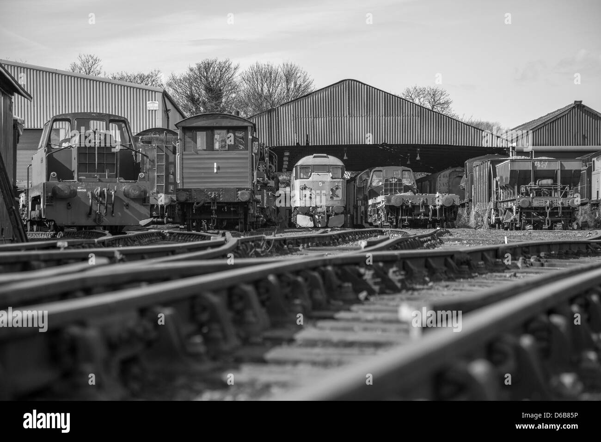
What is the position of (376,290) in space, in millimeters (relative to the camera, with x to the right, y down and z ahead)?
(574, 525, 4957)

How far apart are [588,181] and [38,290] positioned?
29351 mm

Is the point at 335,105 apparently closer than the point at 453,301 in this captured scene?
No

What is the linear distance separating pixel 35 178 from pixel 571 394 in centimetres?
1535

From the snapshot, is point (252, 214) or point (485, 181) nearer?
point (252, 214)

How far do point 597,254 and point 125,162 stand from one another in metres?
10.6

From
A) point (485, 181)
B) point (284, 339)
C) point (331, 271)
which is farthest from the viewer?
point (485, 181)

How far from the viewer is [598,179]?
27297mm

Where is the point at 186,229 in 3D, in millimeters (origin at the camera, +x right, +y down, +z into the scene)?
(-3326, 235, 19094)

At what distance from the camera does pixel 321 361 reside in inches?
117

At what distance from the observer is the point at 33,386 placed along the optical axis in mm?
2332

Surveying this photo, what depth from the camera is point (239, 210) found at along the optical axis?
723 inches

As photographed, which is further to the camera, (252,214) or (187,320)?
(252,214)

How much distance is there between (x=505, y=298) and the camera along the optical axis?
3.40 metres

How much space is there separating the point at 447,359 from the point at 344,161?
1563 inches

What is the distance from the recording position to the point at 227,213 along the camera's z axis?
18688 mm

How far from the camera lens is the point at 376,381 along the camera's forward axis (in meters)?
1.75

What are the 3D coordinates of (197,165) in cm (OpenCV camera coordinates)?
(-291, -157, 1861)

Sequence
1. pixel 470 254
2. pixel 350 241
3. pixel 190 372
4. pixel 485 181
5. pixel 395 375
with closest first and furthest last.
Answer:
pixel 395 375
pixel 190 372
pixel 470 254
pixel 350 241
pixel 485 181

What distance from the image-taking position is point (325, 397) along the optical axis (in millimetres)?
1663

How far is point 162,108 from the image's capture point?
34312 millimetres

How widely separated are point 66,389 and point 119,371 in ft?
1.00

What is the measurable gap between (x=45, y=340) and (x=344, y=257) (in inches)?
116
